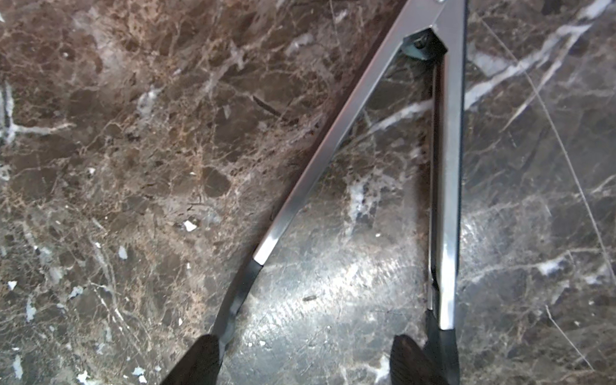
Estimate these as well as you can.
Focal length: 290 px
For this image, determine the depth of the spot at pixel column 282, row 63. Roughly is fine. about 6 inches
Tell me the distance from the viewpoint to the spot at pixel column 341, row 40. Roughly is fine. about 5 inches
Give me the depth of the spot at pixel column 202, row 334. Roughly is fine. about 7 inches
